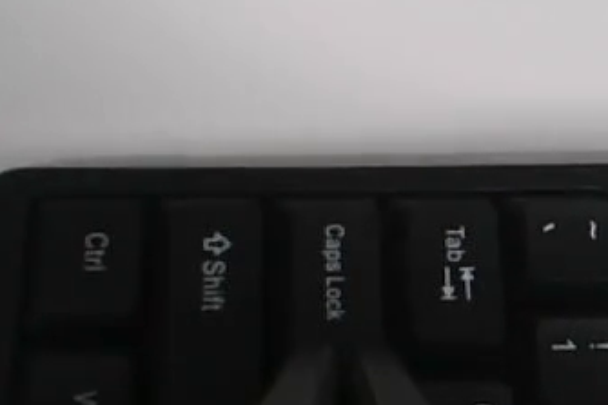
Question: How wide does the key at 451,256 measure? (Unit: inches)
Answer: 0.6

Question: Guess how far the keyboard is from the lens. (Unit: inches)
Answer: 5.4

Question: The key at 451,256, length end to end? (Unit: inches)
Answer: 0.9

